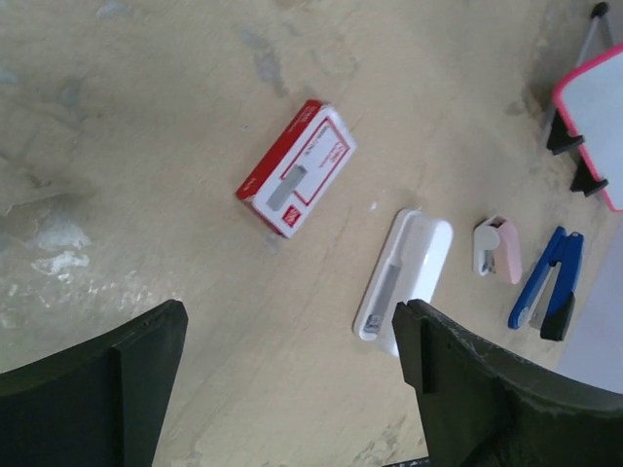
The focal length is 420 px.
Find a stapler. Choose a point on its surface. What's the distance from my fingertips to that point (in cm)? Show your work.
Where the fingertips would meet: at (296, 308), depth ≈ 14.8 cm
Stapler: at (560, 258), depth ≈ 54.6 cm
Forward = object depth − fingertip depth = 54.6 − 14.8 = 39.8 cm
Right of the fingertips ≈ 32.5 cm
Down from the fingertips ≈ 0.2 cm
Straight-line distance = √(forward² + right² + down²) = √(39.8² + 32.5² + 0.2²) = 51.4 cm
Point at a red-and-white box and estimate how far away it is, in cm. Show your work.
Position in the image: (296, 170)
Opposite edges: (262, 217), (340, 116)
Size in pixels = √((340 − 262)² + (217 − 116)²) = 128 px
Real size ≈ 7.0 cm
Distance from the camera = focal length × real size / size in pixels = 420 × 7.0 / 128 = 23.0 cm
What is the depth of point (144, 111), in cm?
17.6
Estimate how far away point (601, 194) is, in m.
0.645
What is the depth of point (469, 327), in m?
0.467
